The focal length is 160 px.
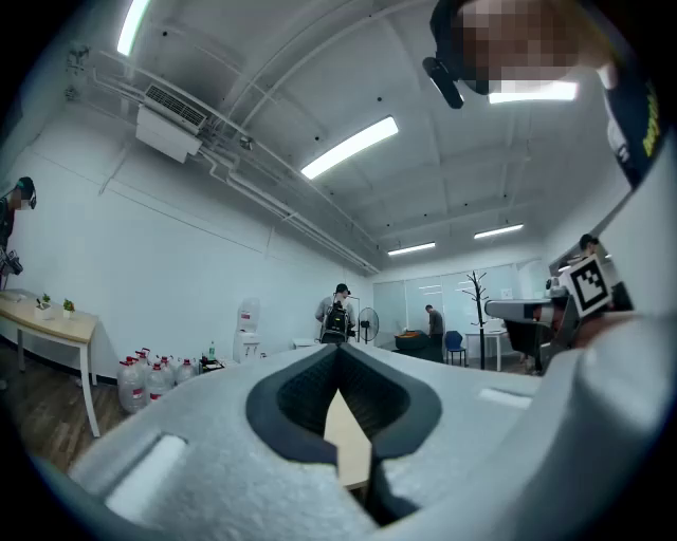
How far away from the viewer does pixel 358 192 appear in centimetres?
333.4

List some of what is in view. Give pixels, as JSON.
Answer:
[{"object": "tabletop", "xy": [349, 433]}]

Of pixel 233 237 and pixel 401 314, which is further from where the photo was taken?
pixel 401 314

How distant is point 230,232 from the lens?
6.894 feet

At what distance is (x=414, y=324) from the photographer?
13.987ft

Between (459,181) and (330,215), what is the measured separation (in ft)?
9.472

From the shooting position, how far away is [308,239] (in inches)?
138.52

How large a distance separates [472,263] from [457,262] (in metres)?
0.430

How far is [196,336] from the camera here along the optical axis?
1504 mm

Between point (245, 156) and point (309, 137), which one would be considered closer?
point (245, 156)

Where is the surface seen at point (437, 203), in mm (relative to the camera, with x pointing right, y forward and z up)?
(2402, 3353, 1572)

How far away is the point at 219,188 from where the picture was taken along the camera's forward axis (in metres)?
1.980

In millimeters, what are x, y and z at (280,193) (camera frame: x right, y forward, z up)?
(-1076, 2764, 1405)

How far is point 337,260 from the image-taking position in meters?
4.345

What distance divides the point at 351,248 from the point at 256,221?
9.083ft

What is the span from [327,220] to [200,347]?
3.508 metres

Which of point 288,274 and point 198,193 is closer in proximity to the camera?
point 198,193

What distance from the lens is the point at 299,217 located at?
100.01 inches
